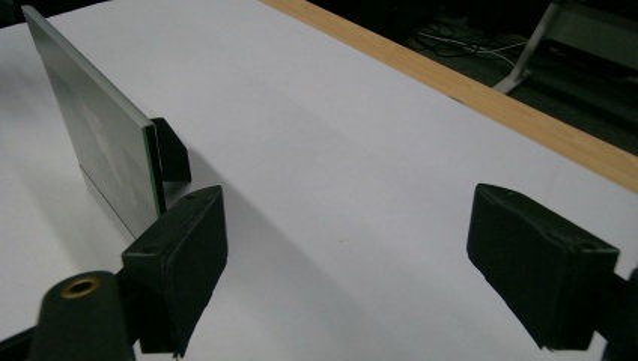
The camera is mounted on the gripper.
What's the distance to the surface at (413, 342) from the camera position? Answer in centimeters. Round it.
24 centimeters
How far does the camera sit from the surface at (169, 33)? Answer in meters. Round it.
0.48 meters
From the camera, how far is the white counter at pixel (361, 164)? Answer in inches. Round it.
14 inches
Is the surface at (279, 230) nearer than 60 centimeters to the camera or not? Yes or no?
yes
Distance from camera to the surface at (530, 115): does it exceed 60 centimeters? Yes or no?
no
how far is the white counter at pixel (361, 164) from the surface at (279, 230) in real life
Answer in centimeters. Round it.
11 centimeters
